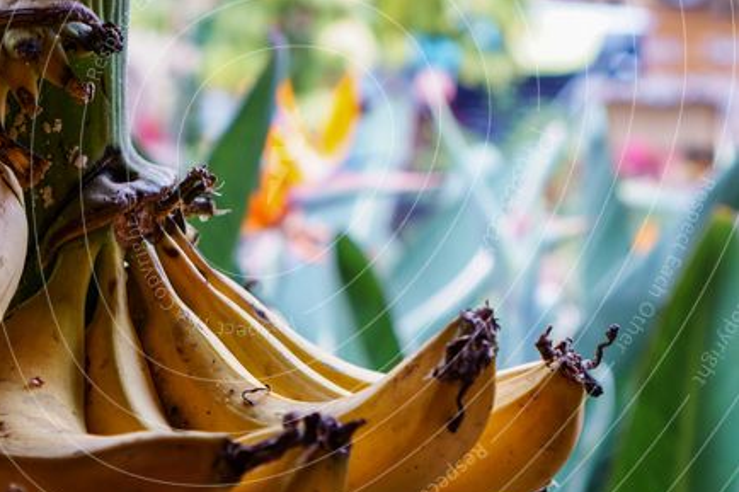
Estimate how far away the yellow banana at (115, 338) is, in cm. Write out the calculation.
Edges: (109, 233), (162, 430)
Actual span ≈ 6.5 cm
Span in the image = √((162 − 109)² + (430 − 233)²) = 204 px
Focal length ≈ 1470 px
Distance = focal length × actual span / span in the image = 1470 × 6.5 / 204 = 46.8 cm
